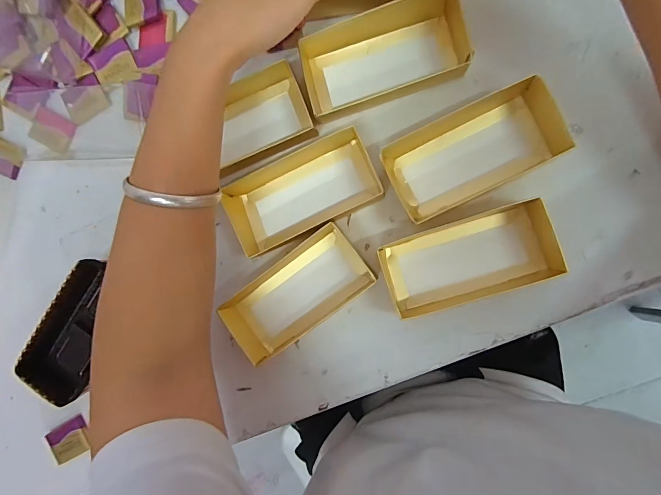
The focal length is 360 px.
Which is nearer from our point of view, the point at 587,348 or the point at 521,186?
the point at 521,186

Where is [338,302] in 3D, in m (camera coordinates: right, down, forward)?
(0.007, 0.046, 0.299)

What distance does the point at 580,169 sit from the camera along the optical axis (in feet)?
0.868

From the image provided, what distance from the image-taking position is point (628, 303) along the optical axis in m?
0.893

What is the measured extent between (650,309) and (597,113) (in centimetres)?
85.4

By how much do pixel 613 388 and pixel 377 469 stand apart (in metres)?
0.946

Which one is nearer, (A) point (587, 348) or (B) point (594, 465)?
(B) point (594, 465)

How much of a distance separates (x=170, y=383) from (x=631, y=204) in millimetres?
336

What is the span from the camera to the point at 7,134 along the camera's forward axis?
34.5 centimetres

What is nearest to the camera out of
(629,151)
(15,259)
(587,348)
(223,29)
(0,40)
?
(223,29)

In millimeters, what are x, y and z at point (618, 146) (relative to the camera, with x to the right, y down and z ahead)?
(207, -72, 258)

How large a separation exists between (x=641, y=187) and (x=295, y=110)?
265 millimetres

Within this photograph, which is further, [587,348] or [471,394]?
[587,348]

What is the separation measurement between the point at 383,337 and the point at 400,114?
17.9 centimetres

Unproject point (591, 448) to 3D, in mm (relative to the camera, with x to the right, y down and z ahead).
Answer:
(151, 116, 207)

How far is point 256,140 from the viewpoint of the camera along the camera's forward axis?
295mm

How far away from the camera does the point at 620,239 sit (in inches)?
10.34

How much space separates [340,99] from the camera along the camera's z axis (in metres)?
0.295

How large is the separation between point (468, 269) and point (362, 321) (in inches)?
3.64

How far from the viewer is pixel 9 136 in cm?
34.4

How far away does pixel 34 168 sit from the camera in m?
0.340

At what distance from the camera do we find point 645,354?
2.795 feet

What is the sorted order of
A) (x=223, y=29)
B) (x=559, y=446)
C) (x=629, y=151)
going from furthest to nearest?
1. (x=629, y=151)
2. (x=559, y=446)
3. (x=223, y=29)
